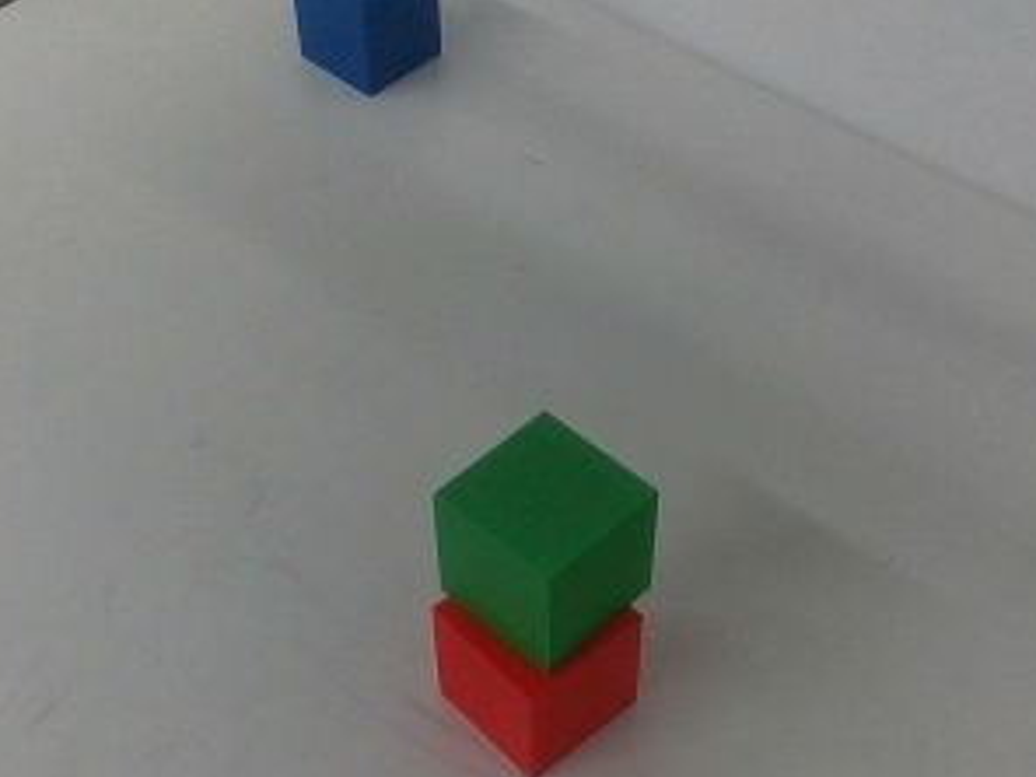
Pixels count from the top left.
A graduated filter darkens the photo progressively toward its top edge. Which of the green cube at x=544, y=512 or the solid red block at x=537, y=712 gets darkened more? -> the green cube
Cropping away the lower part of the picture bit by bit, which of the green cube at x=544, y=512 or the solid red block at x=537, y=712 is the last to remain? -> the green cube
